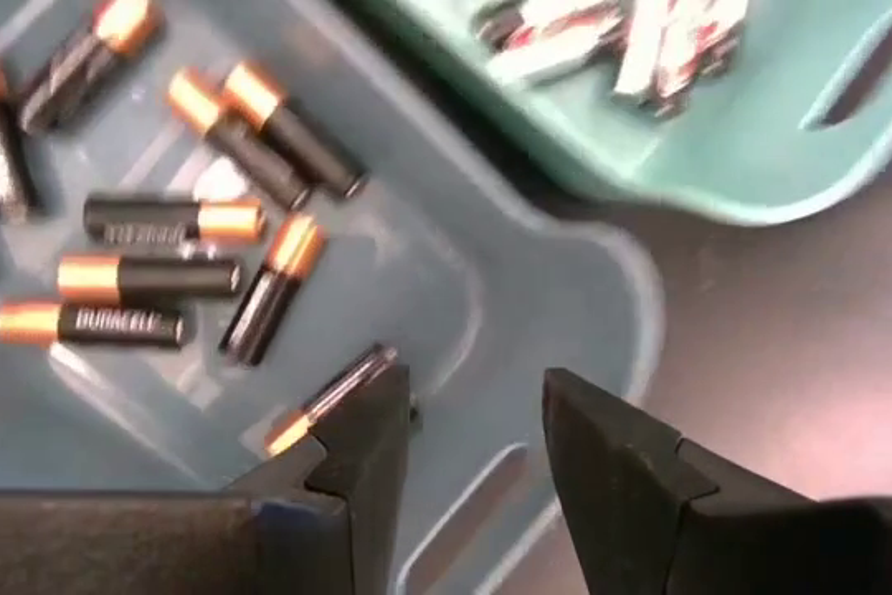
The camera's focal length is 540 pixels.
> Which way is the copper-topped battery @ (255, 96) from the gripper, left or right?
left
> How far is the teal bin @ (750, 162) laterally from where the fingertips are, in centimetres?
right by 8.1
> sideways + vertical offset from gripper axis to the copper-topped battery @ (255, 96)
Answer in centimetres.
left by 6.1, up by 5.9
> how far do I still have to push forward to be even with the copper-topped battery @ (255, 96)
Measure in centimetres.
7.3
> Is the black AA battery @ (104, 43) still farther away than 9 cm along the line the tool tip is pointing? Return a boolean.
False
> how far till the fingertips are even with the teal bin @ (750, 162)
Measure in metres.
0.058
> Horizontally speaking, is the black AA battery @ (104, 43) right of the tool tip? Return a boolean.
False
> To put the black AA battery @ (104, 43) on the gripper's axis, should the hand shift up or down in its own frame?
up
